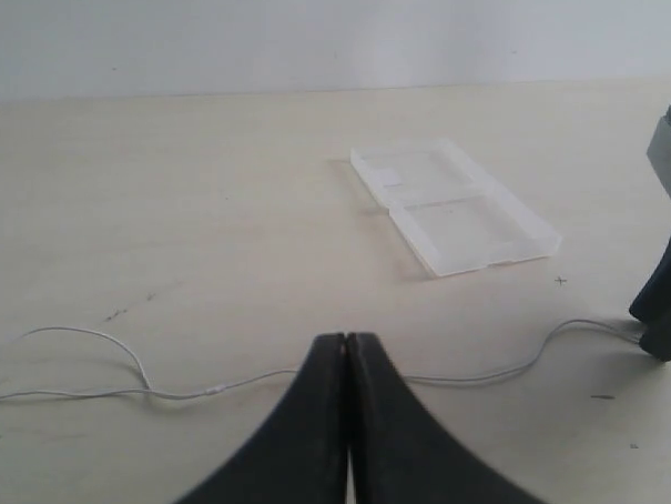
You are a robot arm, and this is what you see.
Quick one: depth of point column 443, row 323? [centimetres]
37.5 centimetres

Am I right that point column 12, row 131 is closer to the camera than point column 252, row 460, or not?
nope

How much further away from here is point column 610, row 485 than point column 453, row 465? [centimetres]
22.2 centimetres

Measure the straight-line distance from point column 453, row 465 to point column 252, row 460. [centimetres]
2.6 centimetres

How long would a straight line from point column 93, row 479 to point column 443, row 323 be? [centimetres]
22.4 centimetres

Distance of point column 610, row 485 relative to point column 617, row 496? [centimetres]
0.6 centimetres

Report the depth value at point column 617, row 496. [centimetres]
28.8 centimetres

